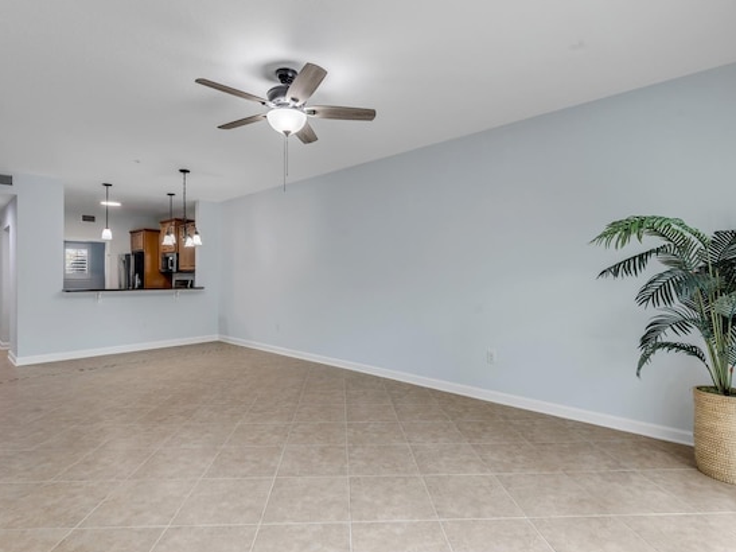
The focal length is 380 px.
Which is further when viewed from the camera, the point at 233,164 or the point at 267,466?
the point at 233,164

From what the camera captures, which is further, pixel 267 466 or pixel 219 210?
pixel 219 210

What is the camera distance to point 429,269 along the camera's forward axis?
4.34 m

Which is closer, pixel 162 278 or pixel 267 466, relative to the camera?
pixel 267 466

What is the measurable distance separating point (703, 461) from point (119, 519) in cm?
352

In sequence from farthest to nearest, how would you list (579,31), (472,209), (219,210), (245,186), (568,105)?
(219,210) > (245,186) > (472,209) > (568,105) > (579,31)

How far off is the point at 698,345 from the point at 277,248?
513cm

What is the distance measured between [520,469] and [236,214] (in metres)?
6.03

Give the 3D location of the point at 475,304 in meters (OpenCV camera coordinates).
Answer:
(1.11, 0.30, 3.99)

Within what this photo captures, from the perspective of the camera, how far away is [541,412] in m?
3.55

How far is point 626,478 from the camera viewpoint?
2455mm

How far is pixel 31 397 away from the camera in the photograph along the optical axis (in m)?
3.78

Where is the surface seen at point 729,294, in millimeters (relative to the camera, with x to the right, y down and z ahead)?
(2194, 111, 2397)

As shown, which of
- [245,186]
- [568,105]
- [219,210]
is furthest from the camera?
[219,210]

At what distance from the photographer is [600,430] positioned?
3.18 m

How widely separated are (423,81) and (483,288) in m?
2.06

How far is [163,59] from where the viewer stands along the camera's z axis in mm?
2523

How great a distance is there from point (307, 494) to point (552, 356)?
8.12 ft

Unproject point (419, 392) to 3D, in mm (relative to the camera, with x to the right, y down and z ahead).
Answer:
(548, 1271, 4156)

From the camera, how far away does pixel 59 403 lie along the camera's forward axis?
3.63 meters

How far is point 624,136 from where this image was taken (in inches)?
125

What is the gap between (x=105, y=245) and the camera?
342 inches

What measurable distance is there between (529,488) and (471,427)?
2.97ft
